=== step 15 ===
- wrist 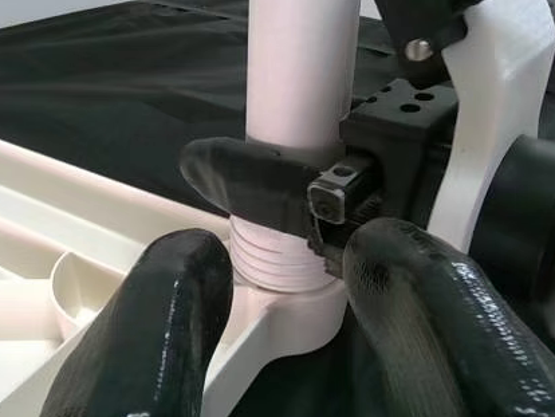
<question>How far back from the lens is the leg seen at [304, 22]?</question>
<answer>17.1 centimeters</answer>
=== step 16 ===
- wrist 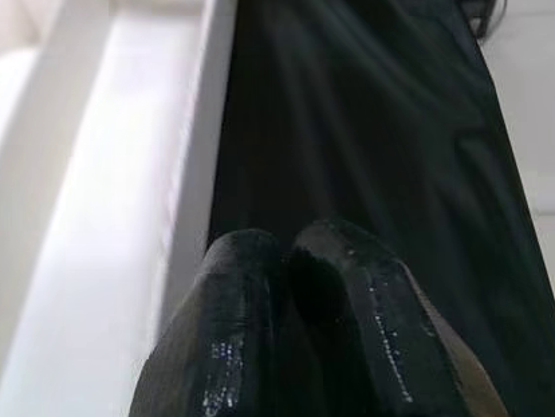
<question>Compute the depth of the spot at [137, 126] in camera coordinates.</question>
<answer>20.8 centimeters</answer>
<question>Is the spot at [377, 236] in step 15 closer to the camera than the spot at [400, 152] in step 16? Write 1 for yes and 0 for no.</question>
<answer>1</answer>
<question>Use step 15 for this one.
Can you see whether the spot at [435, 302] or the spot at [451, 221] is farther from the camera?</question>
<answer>the spot at [451, 221]</answer>
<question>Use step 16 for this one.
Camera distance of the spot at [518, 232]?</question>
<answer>17.0 centimeters</answer>
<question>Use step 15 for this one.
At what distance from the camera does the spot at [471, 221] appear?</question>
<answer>14.0 centimeters</answer>
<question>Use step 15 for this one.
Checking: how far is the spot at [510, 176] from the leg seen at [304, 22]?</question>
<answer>7.7 centimeters</answer>
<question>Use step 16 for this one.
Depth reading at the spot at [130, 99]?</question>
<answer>21.7 centimeters</answer>
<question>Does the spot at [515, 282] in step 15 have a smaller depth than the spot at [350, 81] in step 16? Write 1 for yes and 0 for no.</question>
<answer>1</answer>
